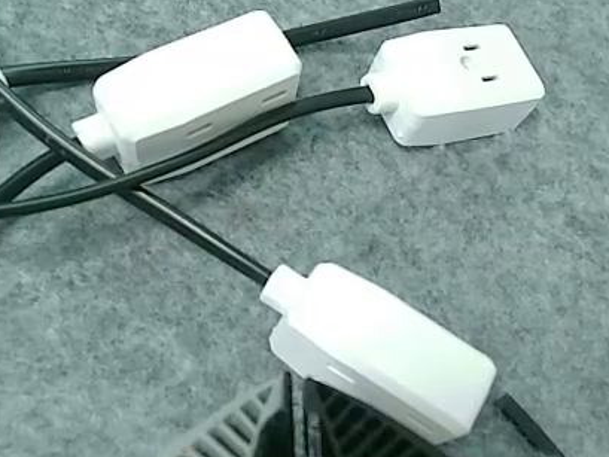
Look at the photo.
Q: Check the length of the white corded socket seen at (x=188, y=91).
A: 5.7 cm
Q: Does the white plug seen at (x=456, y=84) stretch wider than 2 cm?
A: yes
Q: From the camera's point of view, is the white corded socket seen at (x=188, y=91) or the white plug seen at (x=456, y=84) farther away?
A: the white plug
